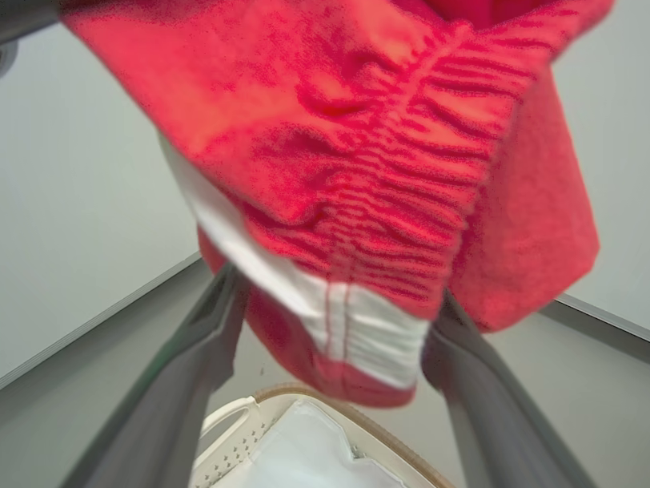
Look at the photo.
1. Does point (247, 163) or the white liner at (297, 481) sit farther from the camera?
The white liner at (297, 481).
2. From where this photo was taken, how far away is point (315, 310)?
84 mm.
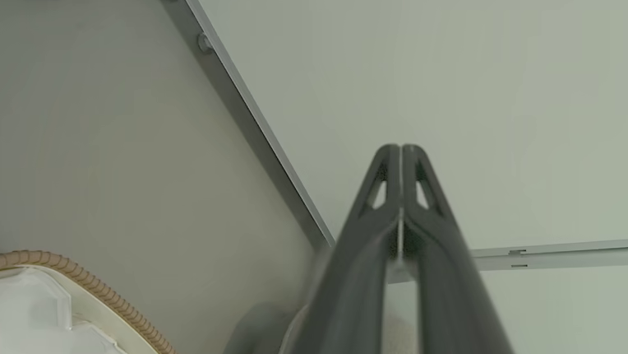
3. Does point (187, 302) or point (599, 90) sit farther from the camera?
Point (187, 302).
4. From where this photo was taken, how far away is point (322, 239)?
1028 mm.
